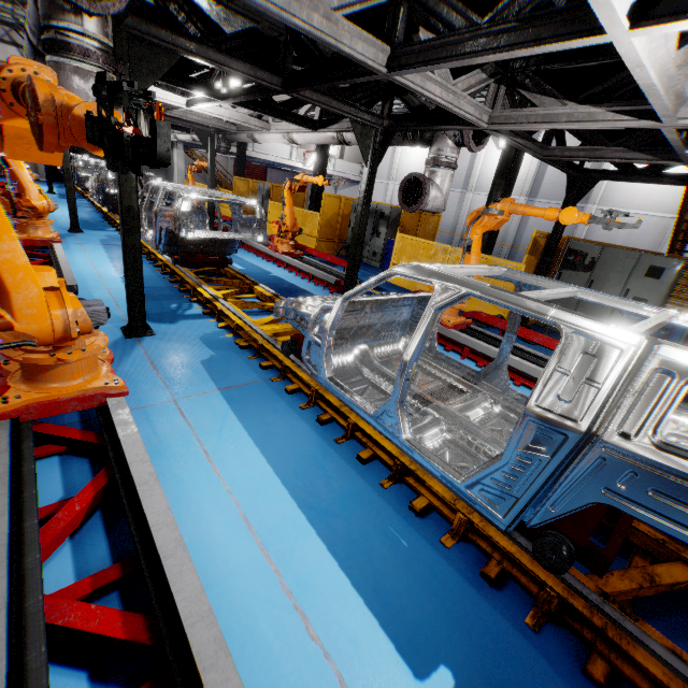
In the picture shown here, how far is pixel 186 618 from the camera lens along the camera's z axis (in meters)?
1.55

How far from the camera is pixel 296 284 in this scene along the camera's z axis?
345 inches

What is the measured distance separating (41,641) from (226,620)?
2.68ft

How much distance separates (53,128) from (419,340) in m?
2.16

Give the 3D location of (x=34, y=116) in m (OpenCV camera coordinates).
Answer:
(-1.09, -0.80, 1.22)

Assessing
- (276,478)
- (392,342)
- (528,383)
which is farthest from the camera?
(528,383)

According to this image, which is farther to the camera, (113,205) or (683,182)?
(113,205)

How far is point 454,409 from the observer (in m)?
3.48

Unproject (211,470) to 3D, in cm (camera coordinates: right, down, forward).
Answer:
(-110, 104, 284)

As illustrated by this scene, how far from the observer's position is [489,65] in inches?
166

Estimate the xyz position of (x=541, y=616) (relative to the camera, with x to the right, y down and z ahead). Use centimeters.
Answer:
(125, 173, 219)

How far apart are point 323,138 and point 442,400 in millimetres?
6460

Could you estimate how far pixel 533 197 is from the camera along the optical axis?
22.2 meters

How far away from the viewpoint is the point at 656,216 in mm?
17938

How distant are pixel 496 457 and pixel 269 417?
2.26 m

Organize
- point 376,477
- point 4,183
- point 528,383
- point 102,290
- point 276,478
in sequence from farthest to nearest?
point 4,183 > point 102,290 > point 528,383 > point 376,477 > point 276,478

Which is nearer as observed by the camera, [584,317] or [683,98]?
[584,317]

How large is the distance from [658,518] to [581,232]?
77.9ft

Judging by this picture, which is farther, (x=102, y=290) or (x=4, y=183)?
(x=4, y=183)

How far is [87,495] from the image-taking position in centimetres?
227

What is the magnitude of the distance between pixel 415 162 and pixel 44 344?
3110 centimetres

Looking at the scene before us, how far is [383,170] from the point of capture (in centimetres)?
3111

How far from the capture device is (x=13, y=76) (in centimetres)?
173
